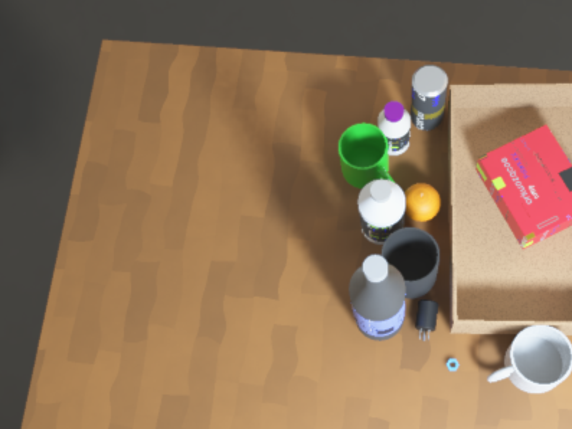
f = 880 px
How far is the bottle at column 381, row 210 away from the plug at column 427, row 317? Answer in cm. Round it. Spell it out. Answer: Eighteen centimetres.
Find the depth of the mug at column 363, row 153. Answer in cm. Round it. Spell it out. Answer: One hundred forty-three centimetres.
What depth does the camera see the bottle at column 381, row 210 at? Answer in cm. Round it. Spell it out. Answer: One hundred twenty-seven centimetres.
